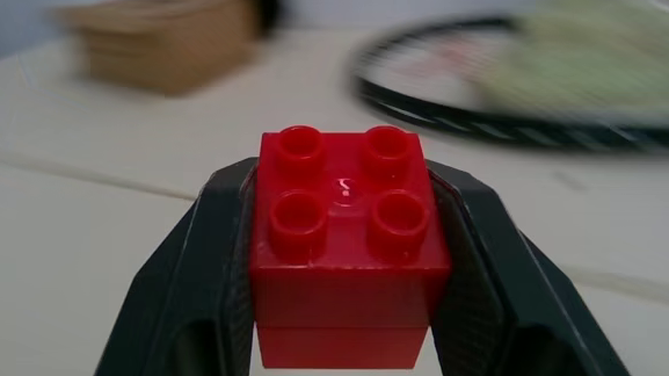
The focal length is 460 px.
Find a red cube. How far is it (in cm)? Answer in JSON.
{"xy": [346, 248], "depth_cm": 7.1}
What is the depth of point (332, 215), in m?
0.075
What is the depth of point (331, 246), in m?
0.071
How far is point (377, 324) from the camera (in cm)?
7.8
